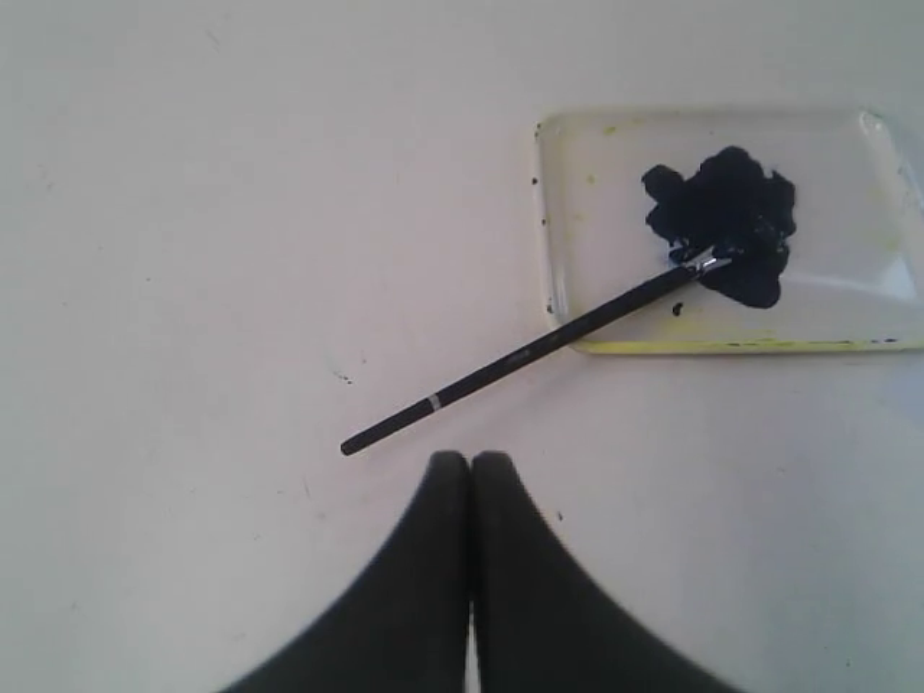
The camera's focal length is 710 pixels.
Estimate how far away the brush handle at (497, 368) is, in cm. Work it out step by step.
Physical size ≈ 24.6 cm
Opposite edges: (341, 448), (696, 267)
Size in the image = √((696 - 341)² + (448 - 267)²) = 398 px
Depth = focal length · physical size / size in the image = 710 · 24.6 / 398 = 43.9 cm
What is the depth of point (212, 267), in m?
0.46
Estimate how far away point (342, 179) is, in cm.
50.0
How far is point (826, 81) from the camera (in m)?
0.55
